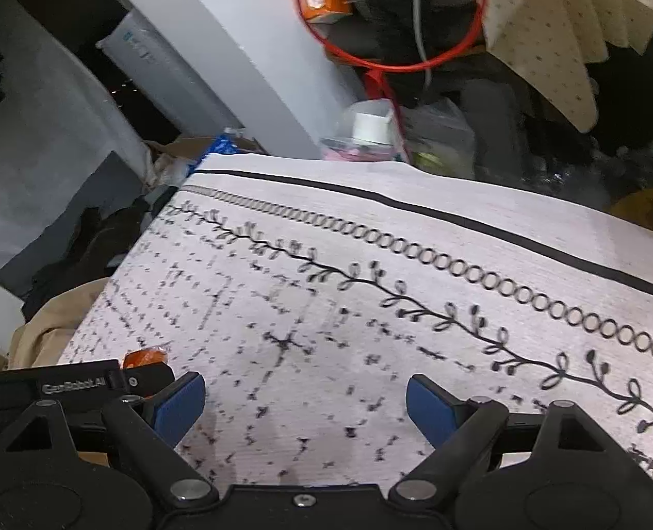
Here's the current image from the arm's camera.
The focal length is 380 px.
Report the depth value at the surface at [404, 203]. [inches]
I'd say 10.1 inches.
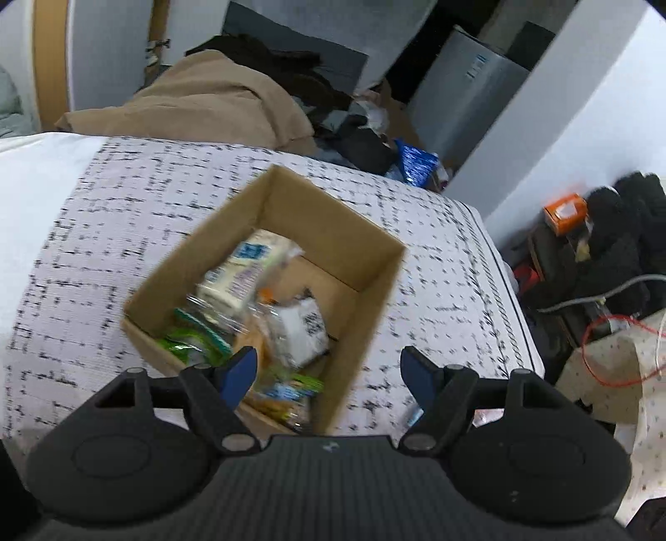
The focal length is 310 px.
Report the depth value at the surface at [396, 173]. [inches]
I'd say 45.7 inches.
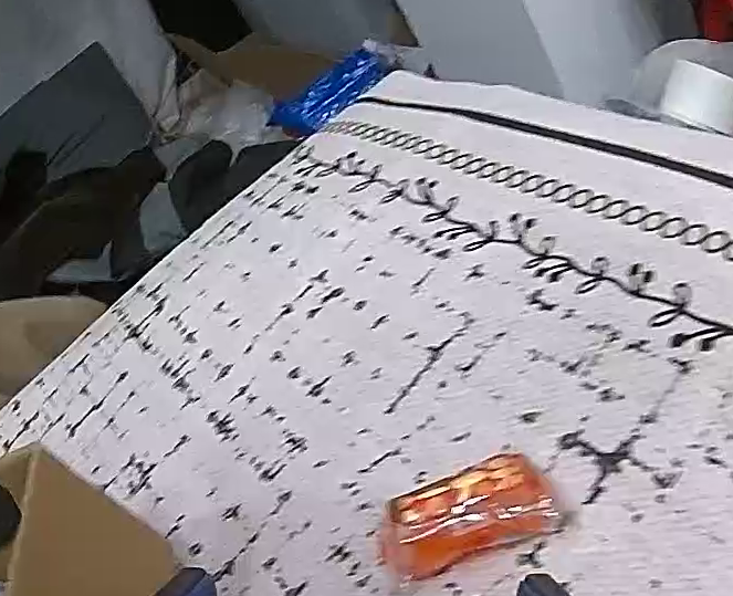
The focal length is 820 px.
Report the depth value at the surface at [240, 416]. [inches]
I'd say 14.5 inches.
